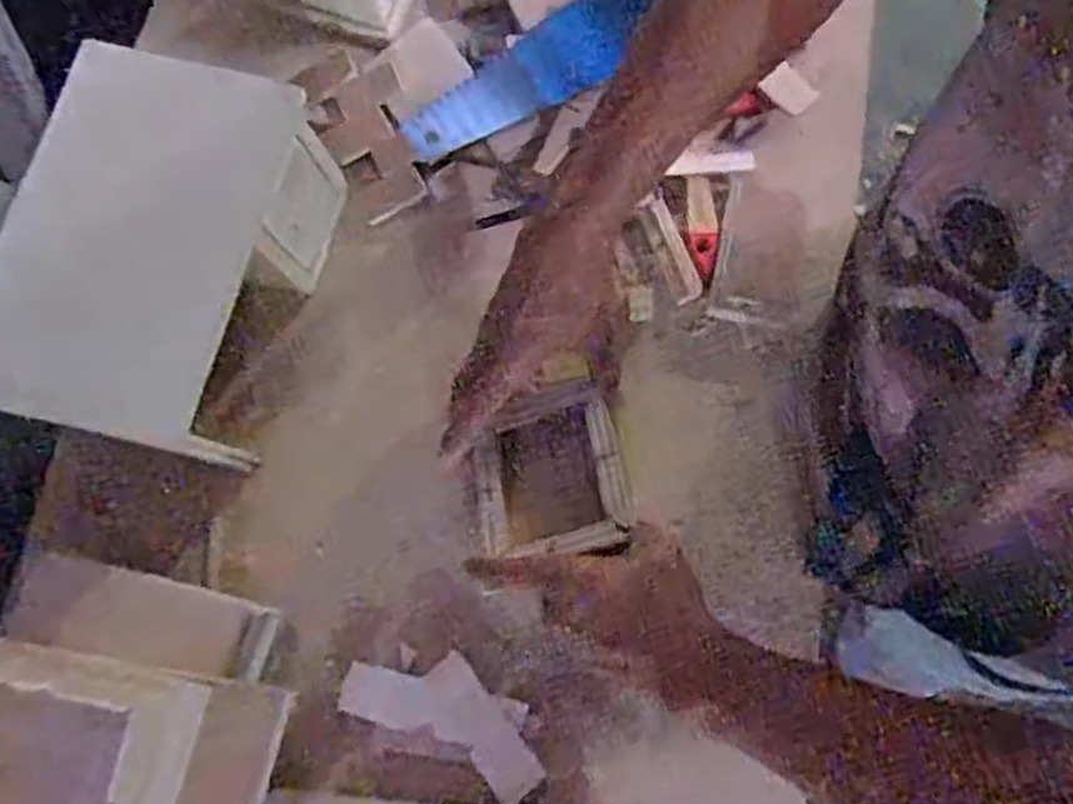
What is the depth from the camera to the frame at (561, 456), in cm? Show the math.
Edge pixels: (565, 377), (565, 552)
True span across the line of sight ≈ 11.6 cm
Span in the image = 552 - 377 = 175 px
Focal length ≈ 870 px
Distance = focal length · true span / span in the image = 870 · 11.6 / 175 = 57.7 cm
